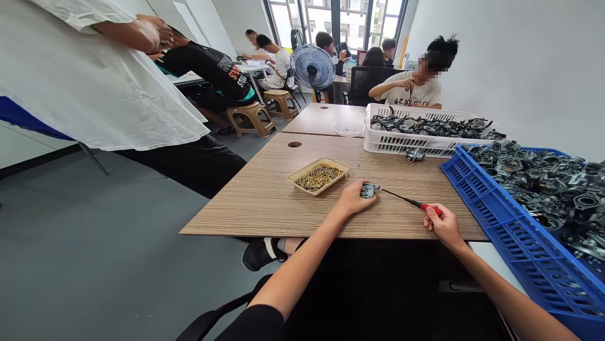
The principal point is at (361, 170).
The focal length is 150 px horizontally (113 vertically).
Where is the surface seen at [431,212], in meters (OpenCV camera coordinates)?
(0.179, 0.142, 0.384)

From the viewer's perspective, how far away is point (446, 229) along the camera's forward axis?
34.9 centimetres

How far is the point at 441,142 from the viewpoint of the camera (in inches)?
24.19

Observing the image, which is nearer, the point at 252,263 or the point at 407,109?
the point at 252,263

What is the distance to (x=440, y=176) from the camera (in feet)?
2.004

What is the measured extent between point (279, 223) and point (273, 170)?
26.8cm

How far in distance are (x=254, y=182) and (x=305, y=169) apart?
172 mm

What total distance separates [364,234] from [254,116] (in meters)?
2.207

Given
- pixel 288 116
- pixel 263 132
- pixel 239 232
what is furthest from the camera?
pixel 288 116

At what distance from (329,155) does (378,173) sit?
271mm

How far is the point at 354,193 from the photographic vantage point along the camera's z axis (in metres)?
0.417

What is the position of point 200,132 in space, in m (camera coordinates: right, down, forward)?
(-0.701, -0.217, 0.655)

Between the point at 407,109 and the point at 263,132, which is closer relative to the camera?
the point at 407,109

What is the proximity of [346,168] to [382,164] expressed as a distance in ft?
0.645

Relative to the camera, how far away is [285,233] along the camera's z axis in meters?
0.370

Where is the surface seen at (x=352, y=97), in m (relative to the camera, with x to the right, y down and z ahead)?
(-0.101, -1.143, 1.785)

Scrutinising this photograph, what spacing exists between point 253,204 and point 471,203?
0.656 meters

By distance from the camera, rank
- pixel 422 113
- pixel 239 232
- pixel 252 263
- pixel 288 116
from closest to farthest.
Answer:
pixel 239 232
pixel 252 263
pixel 422 113
pixel 288 116

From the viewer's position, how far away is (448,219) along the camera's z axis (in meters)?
0.366

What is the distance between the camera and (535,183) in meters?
0.465

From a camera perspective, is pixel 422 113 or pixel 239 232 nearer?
pixel 239 232

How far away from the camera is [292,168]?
57.6cm

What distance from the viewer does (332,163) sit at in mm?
547
